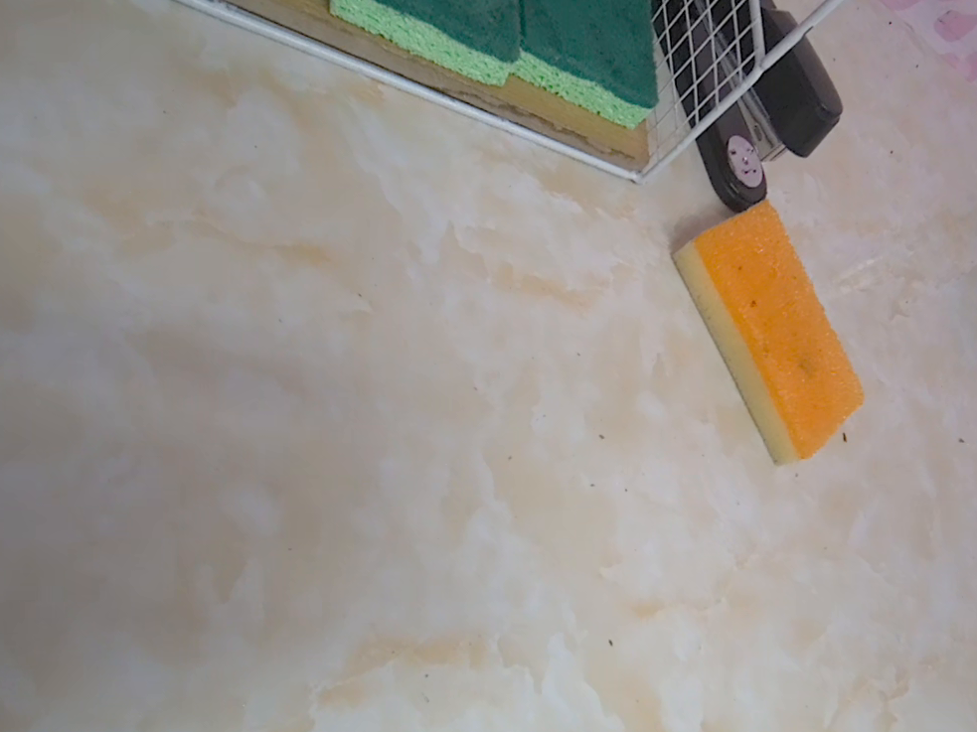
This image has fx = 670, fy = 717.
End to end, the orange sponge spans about 11cm.
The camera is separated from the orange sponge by 33cm.
